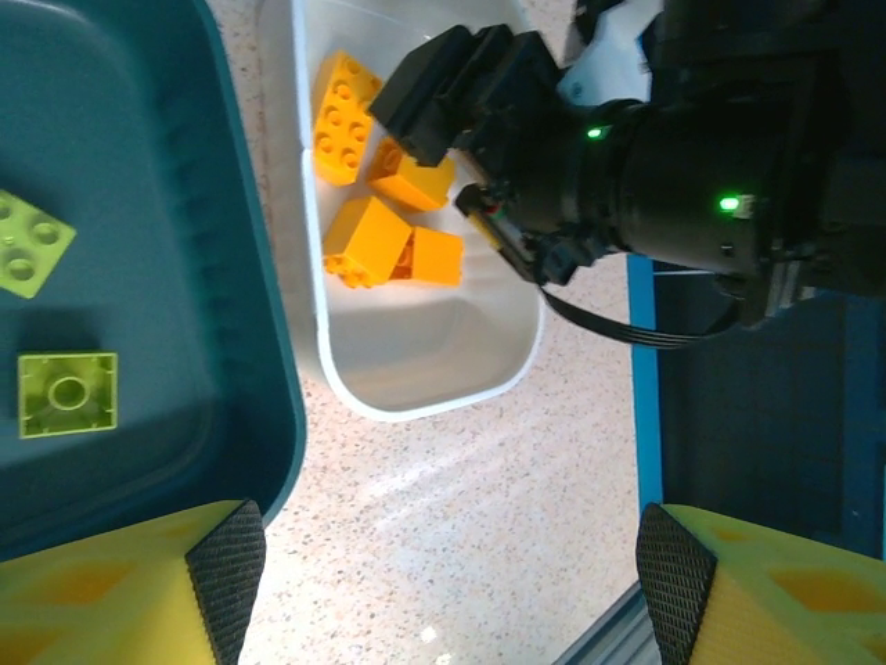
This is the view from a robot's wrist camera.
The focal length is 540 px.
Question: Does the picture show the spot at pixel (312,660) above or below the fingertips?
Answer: Below

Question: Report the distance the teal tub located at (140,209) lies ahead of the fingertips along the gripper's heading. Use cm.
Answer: Roughly 17.3 cm

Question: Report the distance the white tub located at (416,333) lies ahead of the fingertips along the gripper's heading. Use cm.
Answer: Roughly 25.1 cm

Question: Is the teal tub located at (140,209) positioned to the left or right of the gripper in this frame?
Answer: Left

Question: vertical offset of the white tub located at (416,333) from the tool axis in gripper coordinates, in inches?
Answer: Down by 3.6 in

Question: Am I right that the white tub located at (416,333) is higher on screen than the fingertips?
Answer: Yes

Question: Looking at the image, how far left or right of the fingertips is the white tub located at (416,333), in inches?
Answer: Left by 0.9 in

